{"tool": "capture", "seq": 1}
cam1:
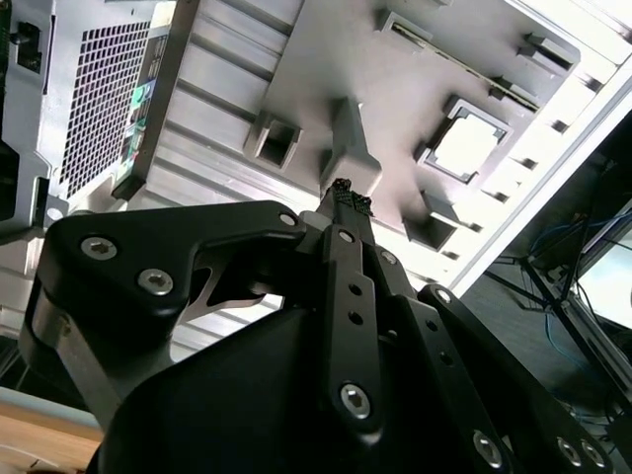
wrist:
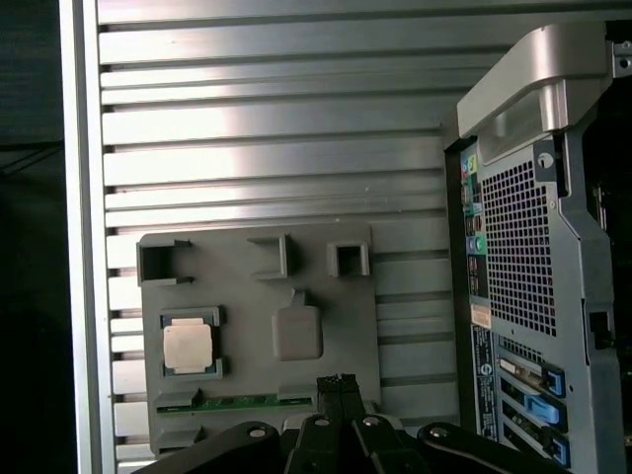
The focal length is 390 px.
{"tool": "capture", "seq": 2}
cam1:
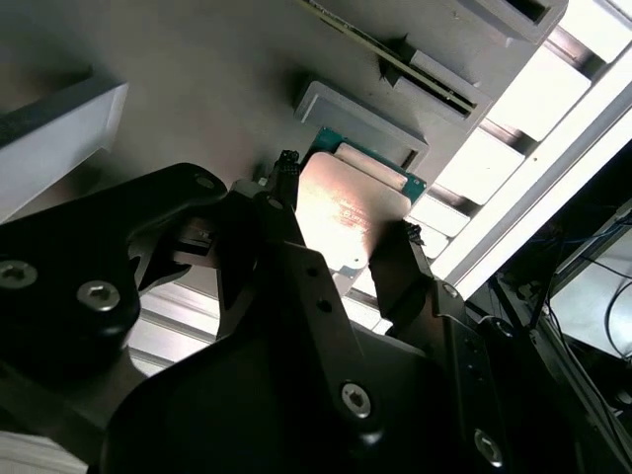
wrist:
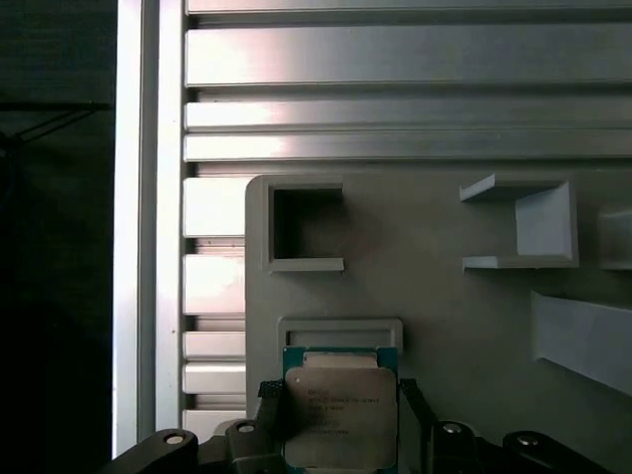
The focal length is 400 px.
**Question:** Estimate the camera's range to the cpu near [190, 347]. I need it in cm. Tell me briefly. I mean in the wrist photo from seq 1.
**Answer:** Looks like 35.1 centimetres.

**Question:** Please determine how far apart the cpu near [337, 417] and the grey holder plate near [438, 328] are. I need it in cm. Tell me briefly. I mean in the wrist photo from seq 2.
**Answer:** Close to 7.3 centimetres.

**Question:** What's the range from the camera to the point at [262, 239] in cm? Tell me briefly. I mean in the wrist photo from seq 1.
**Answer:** Around 33.8 centimetres.

